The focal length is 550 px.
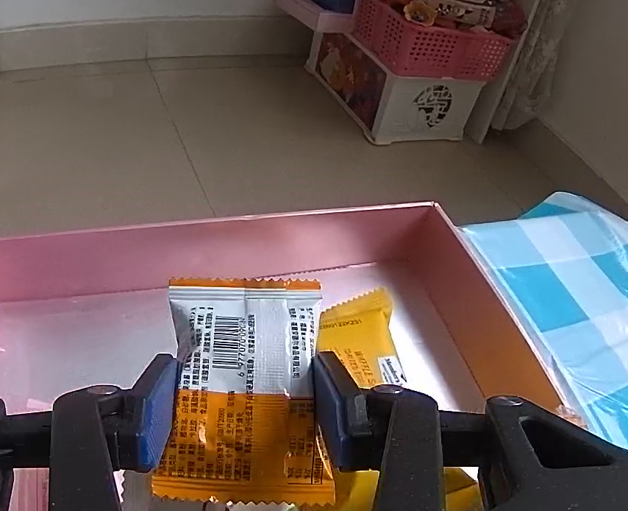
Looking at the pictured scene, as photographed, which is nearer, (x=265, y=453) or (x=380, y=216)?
(x=265, y=453)

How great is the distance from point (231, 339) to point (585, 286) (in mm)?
322

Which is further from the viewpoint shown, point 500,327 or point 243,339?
point 500,327

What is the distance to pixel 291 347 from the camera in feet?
0.47

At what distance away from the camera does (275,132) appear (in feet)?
3.32

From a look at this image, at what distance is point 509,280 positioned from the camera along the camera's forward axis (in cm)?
35.5

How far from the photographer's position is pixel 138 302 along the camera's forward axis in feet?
0.89

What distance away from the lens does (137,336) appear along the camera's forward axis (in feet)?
0.84

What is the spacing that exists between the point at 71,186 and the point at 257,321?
29.11 inches

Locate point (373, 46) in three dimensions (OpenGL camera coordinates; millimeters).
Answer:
(118, 389, -980)

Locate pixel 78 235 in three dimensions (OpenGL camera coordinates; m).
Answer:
(-0.109, 0.009, -0.239)

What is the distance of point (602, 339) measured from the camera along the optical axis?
1.103 feet

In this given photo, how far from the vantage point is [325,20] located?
101.2 cm

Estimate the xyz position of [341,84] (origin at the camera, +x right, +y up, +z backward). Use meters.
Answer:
(0.063, 0.358, -1.120)

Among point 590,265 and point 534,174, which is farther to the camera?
point 534,174

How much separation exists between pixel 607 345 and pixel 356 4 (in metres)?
0.86

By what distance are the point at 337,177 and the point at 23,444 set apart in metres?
0.90

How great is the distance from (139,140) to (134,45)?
1.017 feet

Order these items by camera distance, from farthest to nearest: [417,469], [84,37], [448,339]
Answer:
[84,37] > [448,339] > [417,469]

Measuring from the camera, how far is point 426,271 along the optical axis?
318mm

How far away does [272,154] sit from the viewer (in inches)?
37.78

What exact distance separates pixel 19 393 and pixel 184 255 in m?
0.11

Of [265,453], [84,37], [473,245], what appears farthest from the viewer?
[84,37]
